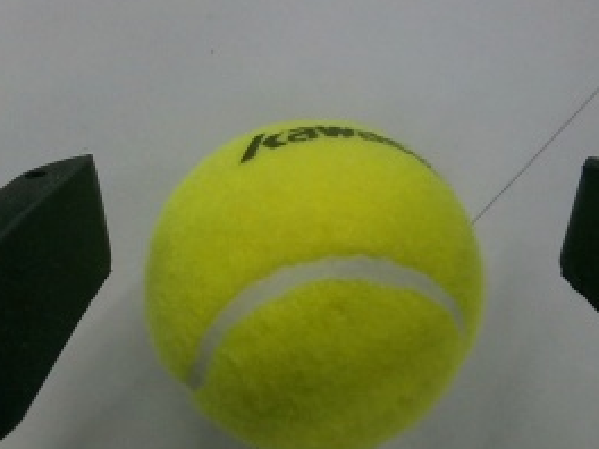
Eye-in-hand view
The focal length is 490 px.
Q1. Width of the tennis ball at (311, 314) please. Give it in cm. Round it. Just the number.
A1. 6

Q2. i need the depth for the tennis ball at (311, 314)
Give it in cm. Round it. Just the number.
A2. 7

